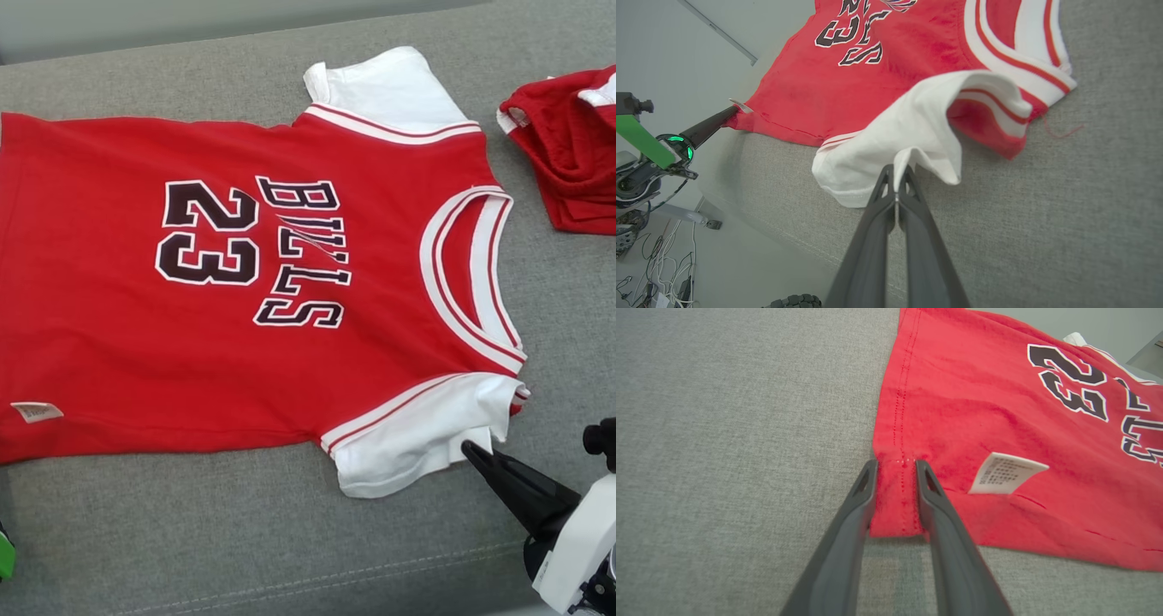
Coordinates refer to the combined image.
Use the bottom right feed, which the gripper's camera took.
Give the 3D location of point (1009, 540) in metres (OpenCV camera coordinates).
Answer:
(0.067, 0.048, 0.114)

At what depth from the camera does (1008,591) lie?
10.3 cm

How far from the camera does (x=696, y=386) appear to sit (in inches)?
4.89

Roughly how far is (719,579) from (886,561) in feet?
0.235

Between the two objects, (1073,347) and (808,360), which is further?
(1073,347)

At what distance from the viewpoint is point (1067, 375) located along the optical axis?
0.205 m

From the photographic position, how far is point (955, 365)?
18.0 centimetres

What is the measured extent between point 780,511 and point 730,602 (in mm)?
40

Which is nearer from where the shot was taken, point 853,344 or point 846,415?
point 846,415

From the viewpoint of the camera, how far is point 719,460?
105 mm

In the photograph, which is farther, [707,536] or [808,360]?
[808,360]

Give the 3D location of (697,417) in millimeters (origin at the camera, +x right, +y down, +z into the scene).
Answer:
(-108, -21, 114)

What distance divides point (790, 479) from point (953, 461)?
9.1 cm

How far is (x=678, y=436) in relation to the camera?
10.7cm

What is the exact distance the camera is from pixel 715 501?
9.6cm

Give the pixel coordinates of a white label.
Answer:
(1005, 473)

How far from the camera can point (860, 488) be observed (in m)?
0.087

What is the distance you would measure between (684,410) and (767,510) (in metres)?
0.081
